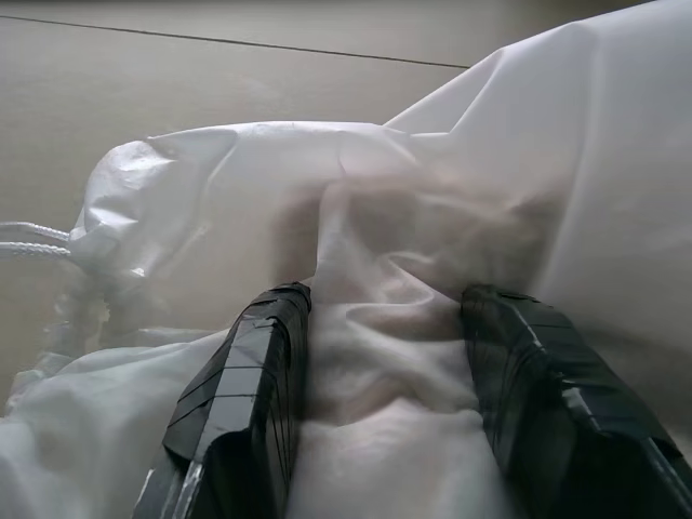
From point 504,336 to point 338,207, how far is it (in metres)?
0.05

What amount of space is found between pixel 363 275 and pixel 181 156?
0.196 ft

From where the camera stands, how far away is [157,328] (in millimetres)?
104

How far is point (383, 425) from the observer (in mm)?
76

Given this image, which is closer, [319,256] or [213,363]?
[213,363]

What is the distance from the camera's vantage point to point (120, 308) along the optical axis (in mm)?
106

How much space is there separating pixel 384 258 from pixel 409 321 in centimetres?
1.7

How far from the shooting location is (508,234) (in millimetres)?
96

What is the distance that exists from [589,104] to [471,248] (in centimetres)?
3.8

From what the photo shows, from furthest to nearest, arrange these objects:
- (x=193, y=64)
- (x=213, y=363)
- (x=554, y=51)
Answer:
(x=193, y=64), (x=554, y=51), (x=213, y=363)

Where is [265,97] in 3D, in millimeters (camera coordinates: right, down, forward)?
(-34, -81, 210)

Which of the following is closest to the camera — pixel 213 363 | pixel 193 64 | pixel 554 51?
pixel 213 363

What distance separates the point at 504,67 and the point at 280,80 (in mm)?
148

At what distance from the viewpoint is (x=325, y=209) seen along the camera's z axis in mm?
104

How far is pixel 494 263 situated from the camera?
0.320 feet

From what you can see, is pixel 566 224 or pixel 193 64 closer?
pixel 566 224

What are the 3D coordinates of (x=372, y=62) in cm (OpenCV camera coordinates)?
(2.0, -10.5, 22.2)

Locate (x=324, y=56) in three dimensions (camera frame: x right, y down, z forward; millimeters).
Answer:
(-5, -111, 231)

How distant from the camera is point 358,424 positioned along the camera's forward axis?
0.254 ft

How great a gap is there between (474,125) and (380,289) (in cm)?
4.6

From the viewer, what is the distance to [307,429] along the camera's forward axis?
78mm

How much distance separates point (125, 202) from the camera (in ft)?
0.36

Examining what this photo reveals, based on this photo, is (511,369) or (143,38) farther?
(143,38)
